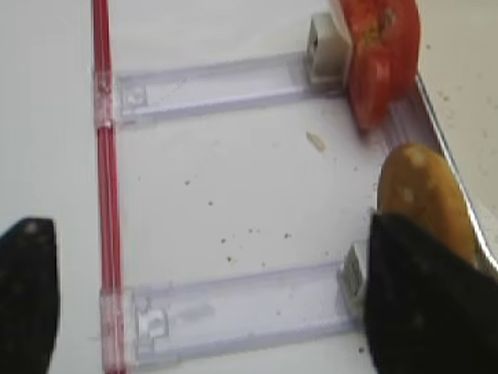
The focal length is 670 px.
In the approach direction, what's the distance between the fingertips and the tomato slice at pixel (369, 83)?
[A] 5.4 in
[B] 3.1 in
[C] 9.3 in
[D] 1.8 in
C
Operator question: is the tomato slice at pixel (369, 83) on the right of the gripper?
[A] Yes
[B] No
A
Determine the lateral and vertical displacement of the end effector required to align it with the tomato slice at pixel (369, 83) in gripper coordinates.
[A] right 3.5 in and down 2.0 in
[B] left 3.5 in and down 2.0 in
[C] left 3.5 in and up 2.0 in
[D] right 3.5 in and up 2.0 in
A
